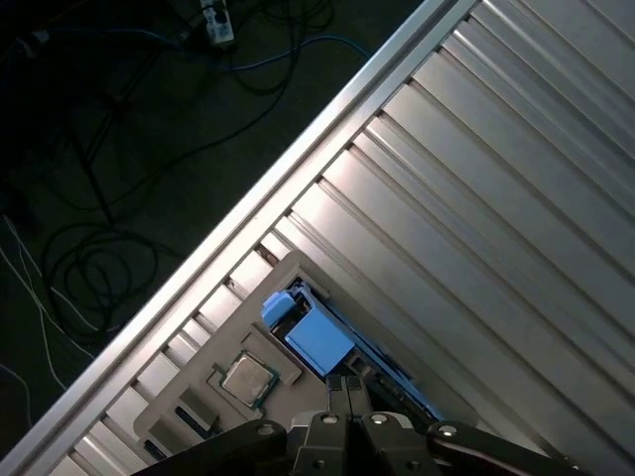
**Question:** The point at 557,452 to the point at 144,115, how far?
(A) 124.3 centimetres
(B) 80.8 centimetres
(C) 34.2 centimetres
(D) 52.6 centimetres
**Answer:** (A) 124.3 centimetres

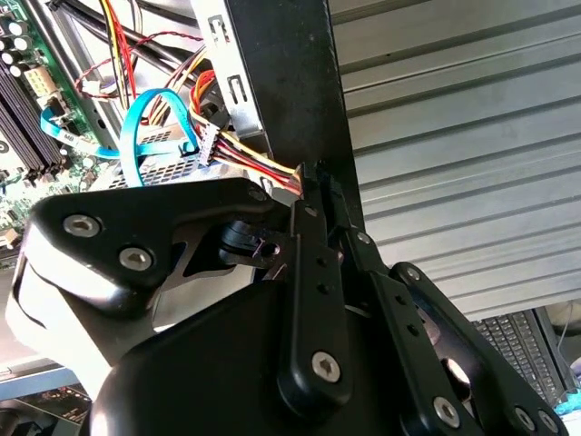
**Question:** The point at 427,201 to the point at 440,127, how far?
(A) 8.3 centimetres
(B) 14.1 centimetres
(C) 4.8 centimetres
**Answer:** (A) 8.3 centimetres

